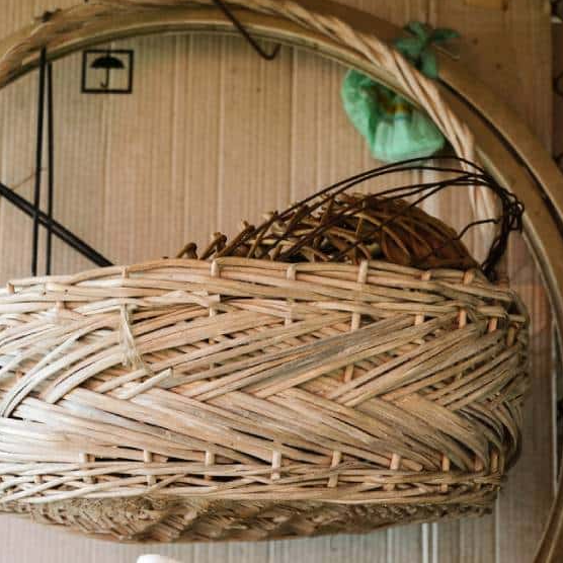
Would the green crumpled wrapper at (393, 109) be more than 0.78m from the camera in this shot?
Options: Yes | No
Yes
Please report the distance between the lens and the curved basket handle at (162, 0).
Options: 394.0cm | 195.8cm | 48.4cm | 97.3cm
97.3cm
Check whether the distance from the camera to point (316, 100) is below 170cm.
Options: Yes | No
Yes
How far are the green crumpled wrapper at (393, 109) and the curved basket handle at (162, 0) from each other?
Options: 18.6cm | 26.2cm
18.6cm
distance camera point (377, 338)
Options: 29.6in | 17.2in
29.6in
